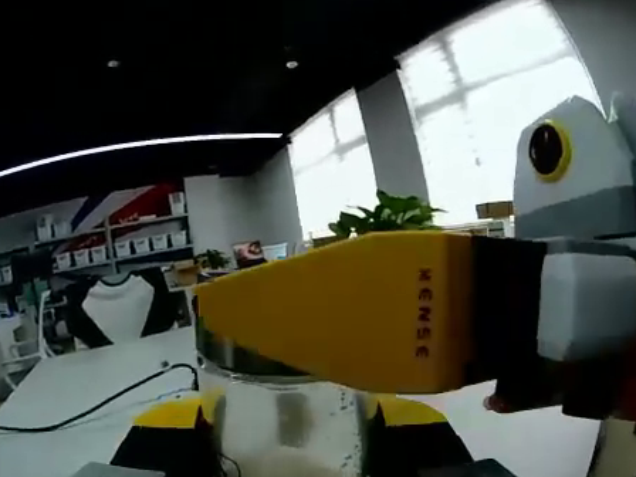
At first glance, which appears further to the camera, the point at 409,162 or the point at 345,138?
the point at 345,138

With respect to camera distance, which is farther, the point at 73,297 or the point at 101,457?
the point at 73,297

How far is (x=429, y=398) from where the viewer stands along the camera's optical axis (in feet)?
1.217

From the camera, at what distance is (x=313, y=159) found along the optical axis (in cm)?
411.8

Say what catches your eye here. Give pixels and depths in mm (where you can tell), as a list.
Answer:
- black cable [95,408]
- green plant [389,215]: 948 mm

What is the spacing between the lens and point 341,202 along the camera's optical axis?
3749 millimetres

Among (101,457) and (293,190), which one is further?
(293,190)

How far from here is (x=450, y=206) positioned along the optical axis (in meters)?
2.446

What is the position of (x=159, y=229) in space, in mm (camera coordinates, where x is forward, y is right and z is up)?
(4625, -2702, 209)

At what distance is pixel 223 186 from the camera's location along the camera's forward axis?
5416 mm

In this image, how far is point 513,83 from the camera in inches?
67.44

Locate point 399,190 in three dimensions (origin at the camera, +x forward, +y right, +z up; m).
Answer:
(2.879, 0.813, 0.481)

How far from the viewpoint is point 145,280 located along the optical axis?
43.42 inches

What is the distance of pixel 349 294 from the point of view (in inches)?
1.78

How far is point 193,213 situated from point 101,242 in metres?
1.751

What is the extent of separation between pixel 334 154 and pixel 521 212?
3.748 metres

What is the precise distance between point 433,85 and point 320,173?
2040mm

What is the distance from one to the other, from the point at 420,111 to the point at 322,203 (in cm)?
193.5
